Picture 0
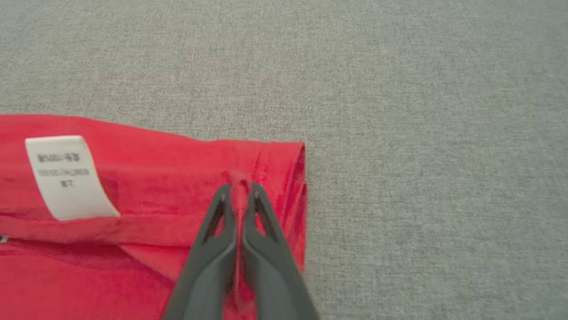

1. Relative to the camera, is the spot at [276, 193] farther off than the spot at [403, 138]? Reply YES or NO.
NO
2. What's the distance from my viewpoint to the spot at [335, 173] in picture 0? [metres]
0.168m
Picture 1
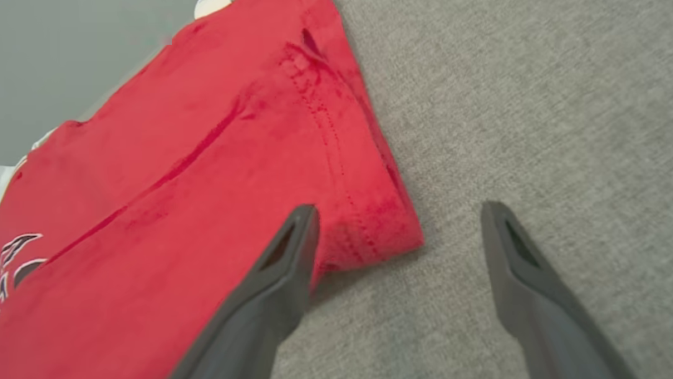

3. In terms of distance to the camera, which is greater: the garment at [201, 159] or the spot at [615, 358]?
the garment at [201, 159]
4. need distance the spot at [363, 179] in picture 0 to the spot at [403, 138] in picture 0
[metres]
0.033m
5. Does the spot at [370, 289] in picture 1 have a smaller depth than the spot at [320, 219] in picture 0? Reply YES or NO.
YES
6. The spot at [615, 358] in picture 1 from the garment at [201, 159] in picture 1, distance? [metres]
0.165m
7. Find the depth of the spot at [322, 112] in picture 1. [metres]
0.151m
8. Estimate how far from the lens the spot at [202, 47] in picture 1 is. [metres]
0.246m
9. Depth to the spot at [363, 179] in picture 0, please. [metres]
0.167m
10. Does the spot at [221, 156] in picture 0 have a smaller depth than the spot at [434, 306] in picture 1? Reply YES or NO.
NO
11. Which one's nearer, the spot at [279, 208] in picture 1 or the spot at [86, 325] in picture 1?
the spot at [279, 208] in picture 1
